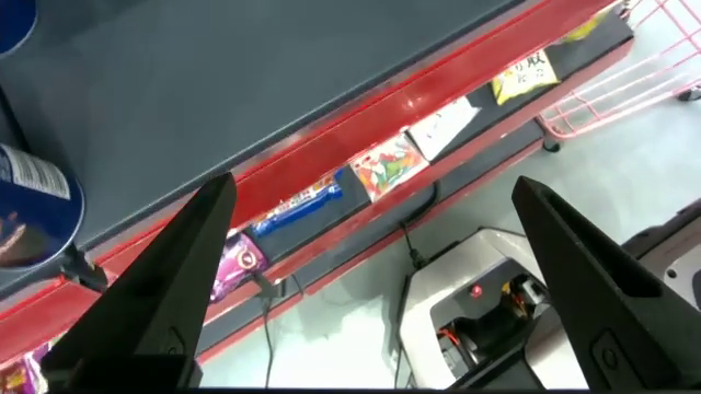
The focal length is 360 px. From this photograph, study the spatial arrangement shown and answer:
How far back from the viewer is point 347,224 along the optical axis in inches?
25.45

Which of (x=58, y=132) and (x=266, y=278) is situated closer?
(x=58, y=132)

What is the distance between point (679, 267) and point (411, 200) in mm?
759

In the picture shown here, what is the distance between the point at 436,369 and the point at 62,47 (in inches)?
35.17

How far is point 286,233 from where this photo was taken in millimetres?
621

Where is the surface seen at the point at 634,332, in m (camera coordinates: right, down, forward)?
(0.061, 0.028, 0.077)

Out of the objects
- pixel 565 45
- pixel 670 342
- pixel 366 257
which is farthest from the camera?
pixel 366 257

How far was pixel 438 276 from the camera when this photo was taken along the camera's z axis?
0.916 meters

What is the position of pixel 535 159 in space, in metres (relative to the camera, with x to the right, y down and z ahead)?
(0.616, -0.145, 1.189)

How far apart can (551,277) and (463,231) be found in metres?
1.079

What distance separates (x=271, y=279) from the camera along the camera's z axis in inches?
25.10

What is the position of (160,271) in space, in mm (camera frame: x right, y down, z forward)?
(-46, 17, 86)

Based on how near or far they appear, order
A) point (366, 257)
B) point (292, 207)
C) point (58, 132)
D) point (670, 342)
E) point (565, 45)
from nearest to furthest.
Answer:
point (670, 342), point (58, 132), point (292, 207), point (565, 45), point (366, 257)

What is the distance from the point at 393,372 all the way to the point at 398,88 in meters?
1.040

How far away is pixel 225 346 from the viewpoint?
39.18 inches

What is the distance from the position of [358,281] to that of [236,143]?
0.932m

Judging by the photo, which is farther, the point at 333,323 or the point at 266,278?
the point at 333,323

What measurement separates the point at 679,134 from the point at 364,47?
4.970ft

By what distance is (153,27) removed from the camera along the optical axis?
243mm

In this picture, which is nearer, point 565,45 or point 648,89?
point 565,45

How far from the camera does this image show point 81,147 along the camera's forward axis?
0.222 metres

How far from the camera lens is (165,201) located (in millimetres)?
213

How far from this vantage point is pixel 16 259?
190 mm
